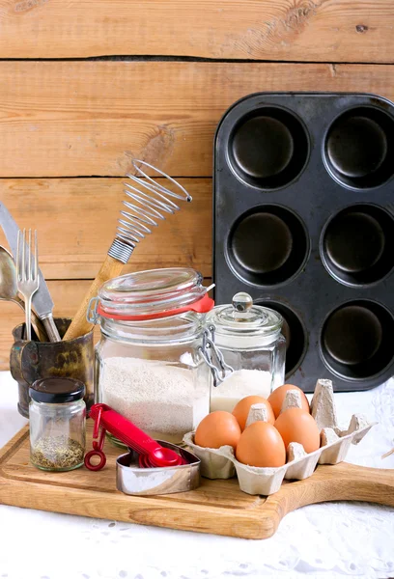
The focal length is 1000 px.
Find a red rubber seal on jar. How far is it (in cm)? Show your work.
Position in the image: (192, 307)
Endpoints: (98, 315), (213, 305)
Size in the image = √((213 − 98)² + (315 − 305)²) = 115 px
Physical size ≈ 10.6 cm
Depth = focal length × physical size ÷ size in the image = 1000 × 10.6 ÷ 115 = 92.2 cm
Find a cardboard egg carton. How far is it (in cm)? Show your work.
Position in the image: (295, 451)
Endpoints: (203, 476), (363, 418)
Size in the image = √((363 − 203)² + (476 − 418)²) = 170 px
Physical size ≈ 14.7 cm
Depth = focal length × physical size ÷ size in the image = 1000 × 14.7 ÷ 170 = 86.5 cm
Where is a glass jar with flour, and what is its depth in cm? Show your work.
Position in the image: (154, 350)
Endpoints: (148, 271), (161, 439)
Size in the image = √((161 − 148)² + (439 − 271)²) = 169 px
Physical size ≈ 15.4 cm
Depth = focal length × physical size ÷ size in the image = 1000 × 15.4 ÷ 169 = 91.1 cm
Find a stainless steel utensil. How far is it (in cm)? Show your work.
Position in the image: (130, 231)
Endpoints: (69, 339), (163, 173)
Size in the image = √((163 − 69)² + (339 − 173)²) = 191 px
Physical size ≈ 19.5 cm
Depth = focal length × physical size ÷ size in the image = 1000 × 19.5 ÷ 191 = 102.1 cm
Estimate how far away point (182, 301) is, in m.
0.900
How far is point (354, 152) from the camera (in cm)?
113.9
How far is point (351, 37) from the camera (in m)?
1.141
